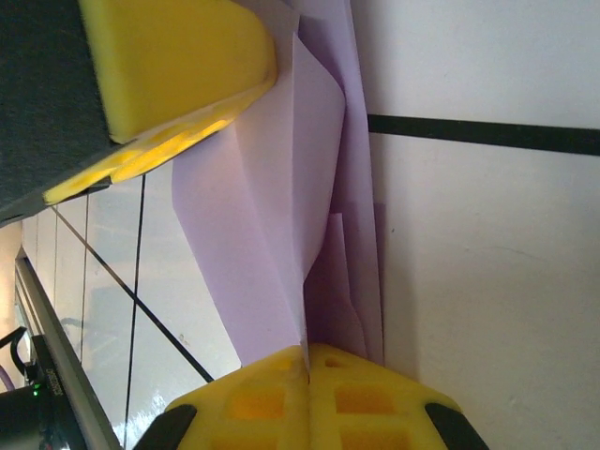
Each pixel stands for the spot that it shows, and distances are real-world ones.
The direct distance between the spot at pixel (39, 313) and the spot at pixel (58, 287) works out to 0.124 meters.
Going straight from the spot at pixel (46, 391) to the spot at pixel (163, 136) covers 0.369 meters.
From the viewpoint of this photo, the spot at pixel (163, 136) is 0.082 meters away.
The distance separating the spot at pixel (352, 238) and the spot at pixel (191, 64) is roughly 0.051 meters.
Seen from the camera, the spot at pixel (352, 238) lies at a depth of 0.087 meters.
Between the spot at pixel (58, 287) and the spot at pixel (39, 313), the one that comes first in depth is the spot at pixel (58, 287).
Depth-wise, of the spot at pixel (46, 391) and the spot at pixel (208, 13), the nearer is the spot at pixel (208, 13).
